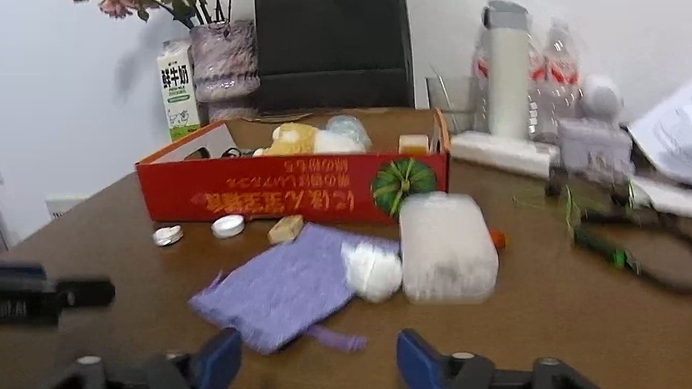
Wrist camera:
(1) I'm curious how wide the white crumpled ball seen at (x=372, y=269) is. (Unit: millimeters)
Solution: 39 mm
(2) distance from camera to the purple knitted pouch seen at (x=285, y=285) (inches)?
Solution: 11 in
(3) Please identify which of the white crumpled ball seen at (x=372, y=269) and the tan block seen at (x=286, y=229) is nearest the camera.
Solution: The white crumpled ball
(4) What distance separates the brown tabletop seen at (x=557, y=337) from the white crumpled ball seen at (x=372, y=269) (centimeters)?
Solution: 13 cm
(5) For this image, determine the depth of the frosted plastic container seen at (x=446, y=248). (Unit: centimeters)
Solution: 25 cm
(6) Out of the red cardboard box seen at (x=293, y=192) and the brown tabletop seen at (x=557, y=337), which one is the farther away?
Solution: The red cardboard box
